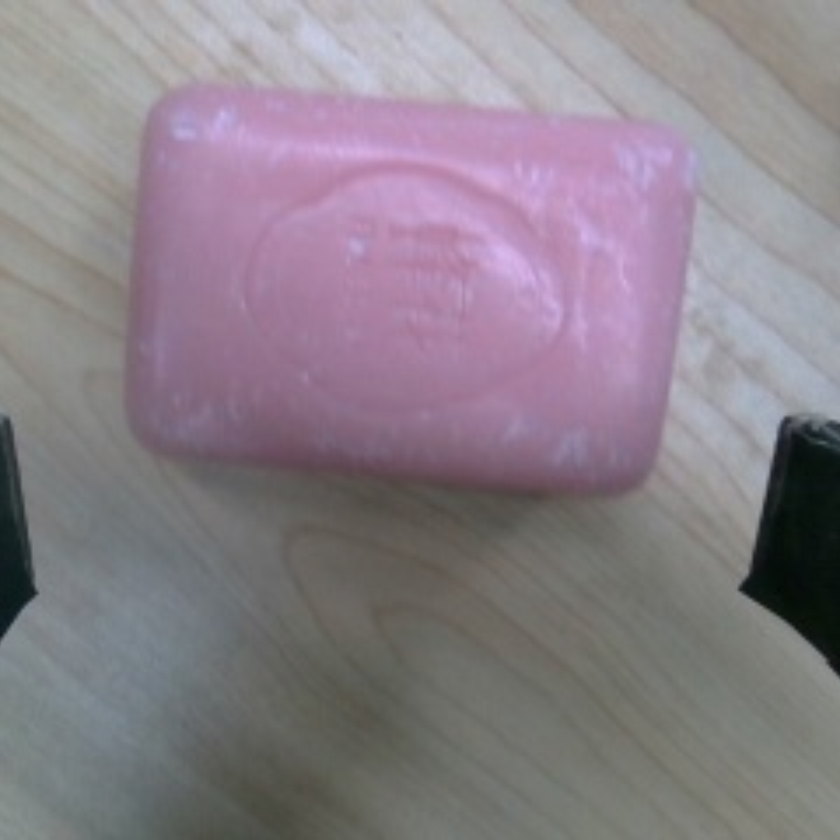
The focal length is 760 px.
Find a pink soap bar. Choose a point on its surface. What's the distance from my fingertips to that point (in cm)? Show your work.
Where the fingertips would meet: pixel (408, 463), depth ≈ 11.2 cm
Pink soap bar: pixel (407, 260), depth ≈ 9.9 cm
Ahead = object depth - fingertip depth = 9.9 - 11.2 = -1.3 cm
Right of the fingertips ≈ -0.1 cm
Down from the fingertips ≈ -2.7 cm
Total distance = √(ahead² + right² + down²) = √((-1.3)² + (-0.1)² + (-2.7)²) = 3.0 cm
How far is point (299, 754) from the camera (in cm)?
14.0
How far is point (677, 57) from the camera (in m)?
0.124
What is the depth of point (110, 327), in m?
0.134
